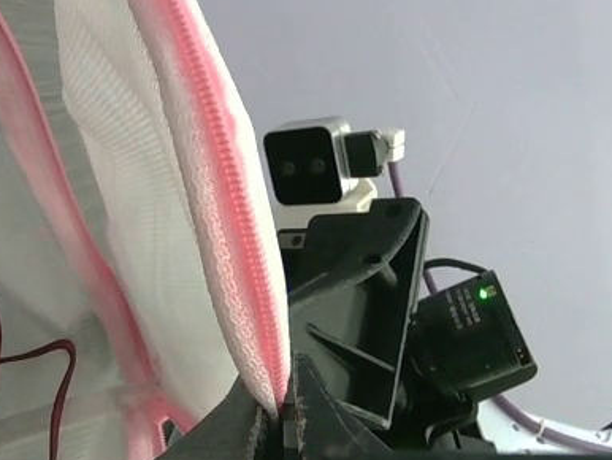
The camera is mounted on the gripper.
[request] So how far away from us is point (x=433, y=149) in this picture?
(A) 70.6 centimetres
(B) 123.0 centimetres
[reply] (A) 70.6 centimetres
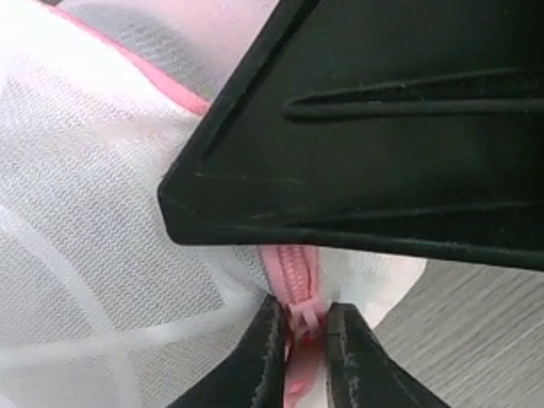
[request] So how far away from us is point (x=302, y=275) in this picture?
(A) 13.9 centimetres
(B) 22.7 centimetres
[reply] (A) 13.9 centimetres
